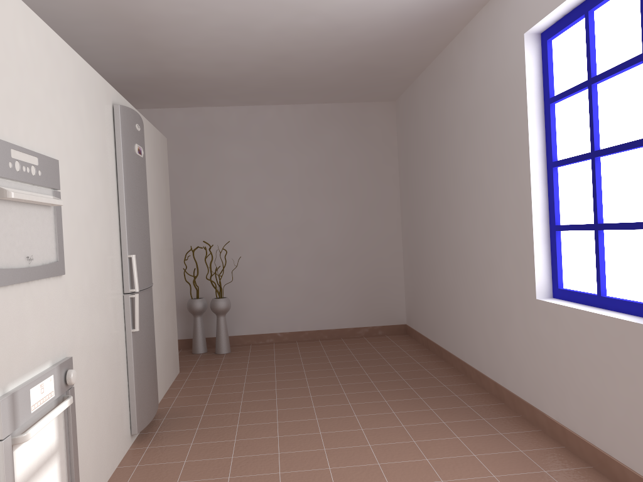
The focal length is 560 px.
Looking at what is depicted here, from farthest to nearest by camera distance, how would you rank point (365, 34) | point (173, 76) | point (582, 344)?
1. point (173, 76)
2. point (365, 34)
3. point (582, 344)

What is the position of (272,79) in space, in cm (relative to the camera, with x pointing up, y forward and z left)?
(142, 489, 43)

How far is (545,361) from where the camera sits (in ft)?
9.66

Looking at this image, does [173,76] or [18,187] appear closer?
[18,187]

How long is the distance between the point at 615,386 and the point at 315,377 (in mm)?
2422

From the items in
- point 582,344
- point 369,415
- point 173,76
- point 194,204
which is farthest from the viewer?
point 194,204

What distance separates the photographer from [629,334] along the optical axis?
2239 millimetres

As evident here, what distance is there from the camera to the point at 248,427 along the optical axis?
10.8 feet

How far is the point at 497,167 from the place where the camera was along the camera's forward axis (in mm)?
3428

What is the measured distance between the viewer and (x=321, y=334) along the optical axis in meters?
5.91

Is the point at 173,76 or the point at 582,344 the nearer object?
the point at 582,344

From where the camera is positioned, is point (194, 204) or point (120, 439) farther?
point (194, 204)

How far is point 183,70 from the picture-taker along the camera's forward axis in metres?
4.50

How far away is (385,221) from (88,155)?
3813 mm

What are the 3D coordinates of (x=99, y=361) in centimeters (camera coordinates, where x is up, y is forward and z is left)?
(-57, 262, 104)

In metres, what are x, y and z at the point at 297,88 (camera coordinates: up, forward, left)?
(1.44, 5.25, 0.22)

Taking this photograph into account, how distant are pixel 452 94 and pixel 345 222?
2109mm

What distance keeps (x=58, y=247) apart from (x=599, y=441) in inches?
96.2

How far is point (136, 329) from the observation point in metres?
3.10

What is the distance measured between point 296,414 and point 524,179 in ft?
6.41

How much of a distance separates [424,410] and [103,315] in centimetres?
196

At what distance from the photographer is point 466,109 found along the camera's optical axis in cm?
389

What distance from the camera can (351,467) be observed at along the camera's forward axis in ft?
8.73
